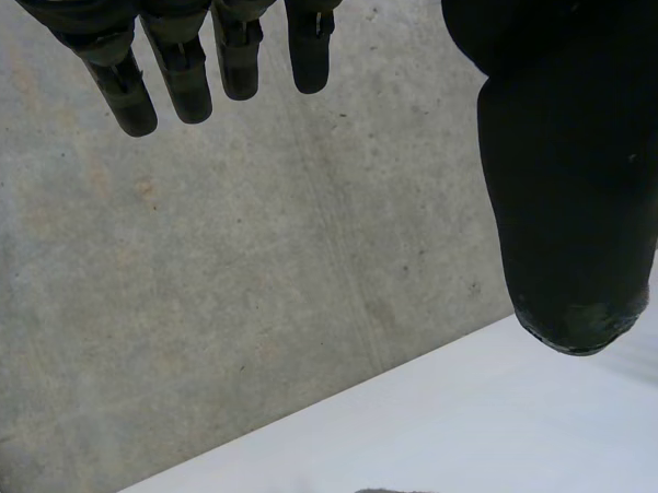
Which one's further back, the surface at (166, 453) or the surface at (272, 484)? the surface at (166, 453)
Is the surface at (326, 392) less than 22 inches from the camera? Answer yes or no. no
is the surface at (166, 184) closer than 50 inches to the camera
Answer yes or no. yes
